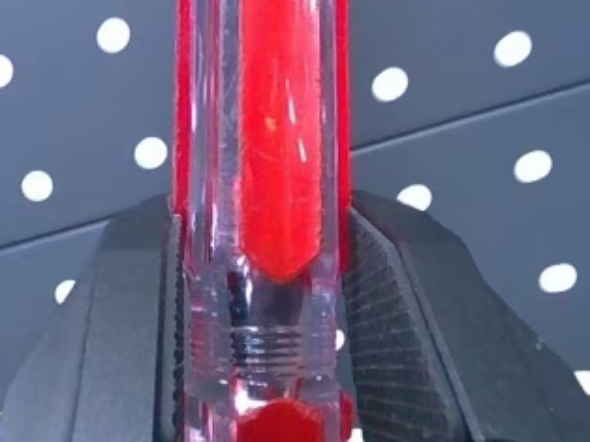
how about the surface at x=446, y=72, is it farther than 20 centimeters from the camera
no
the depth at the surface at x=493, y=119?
13.7 centimeters
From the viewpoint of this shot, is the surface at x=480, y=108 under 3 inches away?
no
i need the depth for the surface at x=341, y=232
9.5 centimeters
